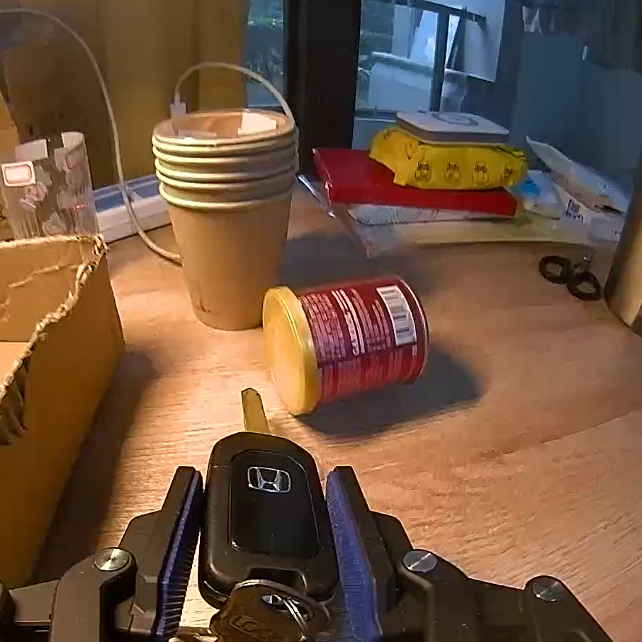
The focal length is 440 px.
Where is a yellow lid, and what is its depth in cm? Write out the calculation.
Pixel: (290, 351)
Endpoints: (278, 286), (301, 413)
Apparent size = √((301 − 278)² + (413 − 286)²) = 129 px
True size ≈ 5.4 cm
Depth = focal length × true size ÷ apparent size = 440 × 5.4 ÷ 129 = 18.4 cm
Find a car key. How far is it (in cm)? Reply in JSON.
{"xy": [267, 524], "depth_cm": 10.3}
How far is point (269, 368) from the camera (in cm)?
21.6
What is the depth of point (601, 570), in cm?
13.0
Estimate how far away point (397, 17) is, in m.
1.685
